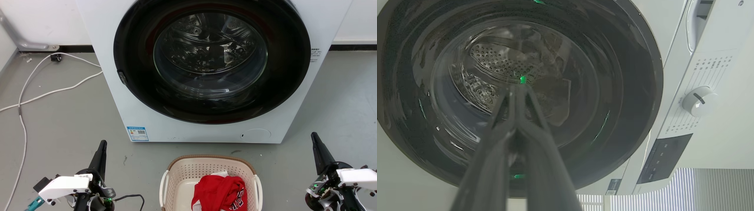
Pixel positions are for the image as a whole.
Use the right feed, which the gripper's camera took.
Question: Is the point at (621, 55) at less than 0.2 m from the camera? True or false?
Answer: False

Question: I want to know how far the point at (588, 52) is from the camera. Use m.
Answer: Seen from the camera, the point at (588, 52) lies at a depth of 0.388 m.

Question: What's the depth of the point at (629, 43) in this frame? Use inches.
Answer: The point at (629, 43) sits 14.6 in from the camera.

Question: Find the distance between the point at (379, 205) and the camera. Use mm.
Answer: The point at (379, 205) has a depth from the camera of 683 mm.

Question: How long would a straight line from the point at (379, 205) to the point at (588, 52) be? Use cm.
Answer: The point at (379, 205) and the point at (588, 52) are 77.6 cm apart.

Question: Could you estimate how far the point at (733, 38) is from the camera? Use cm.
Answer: The estimated depth of the point at (733, 38) from the camera is 44.0 cm.

